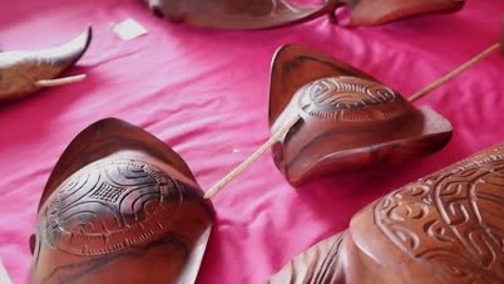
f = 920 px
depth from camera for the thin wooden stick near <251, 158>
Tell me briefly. Depth: 70.5cm.
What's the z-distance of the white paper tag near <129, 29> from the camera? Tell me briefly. Close to 102.8cm.
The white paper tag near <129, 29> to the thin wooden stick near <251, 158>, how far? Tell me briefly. Approximately 37.8cm.
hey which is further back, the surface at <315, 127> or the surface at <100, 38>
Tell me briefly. The surface at <100, 38> is deeper.
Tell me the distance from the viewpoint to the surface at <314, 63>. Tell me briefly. 81.5cm or so.
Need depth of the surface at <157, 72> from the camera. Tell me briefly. 94.2cm from the camera.
